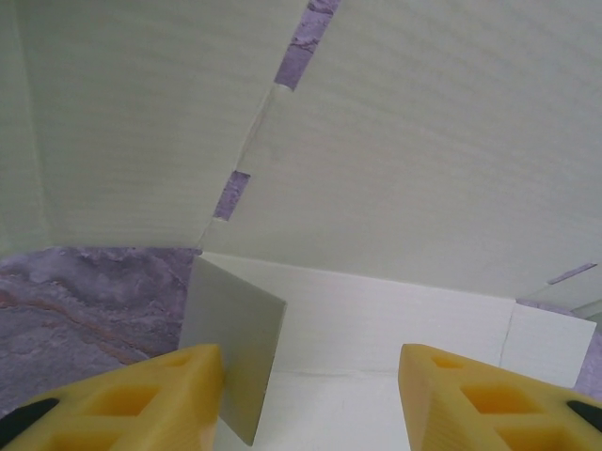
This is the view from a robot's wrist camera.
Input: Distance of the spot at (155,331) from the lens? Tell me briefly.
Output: Estimated at 14.8 cm.
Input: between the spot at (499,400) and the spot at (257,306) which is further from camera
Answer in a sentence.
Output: The more distant is the spot at (257,306).
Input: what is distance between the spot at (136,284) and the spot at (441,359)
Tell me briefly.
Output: About 12.3 cm, straight-line.
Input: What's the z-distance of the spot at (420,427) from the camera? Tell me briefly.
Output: 7.7 cm or so.
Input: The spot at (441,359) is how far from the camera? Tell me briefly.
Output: 7.9 cm.
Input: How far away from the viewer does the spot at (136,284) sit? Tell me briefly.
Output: 15.2 cm from the camera.
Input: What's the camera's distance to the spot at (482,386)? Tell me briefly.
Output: Depth: 6.9 cm.
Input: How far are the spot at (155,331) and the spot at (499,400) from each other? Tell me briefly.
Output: Estimated: 12.6 cm.
